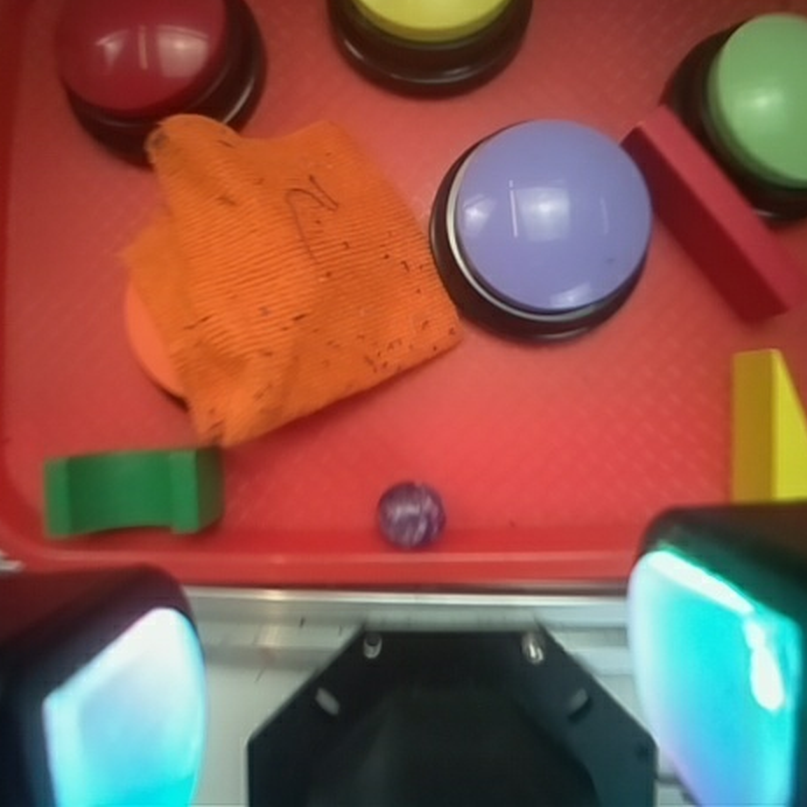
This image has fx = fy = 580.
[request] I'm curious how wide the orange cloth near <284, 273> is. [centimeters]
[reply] Around 10.1 cm across.
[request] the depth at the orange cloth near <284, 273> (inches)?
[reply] Its depth is about 7.3 in.
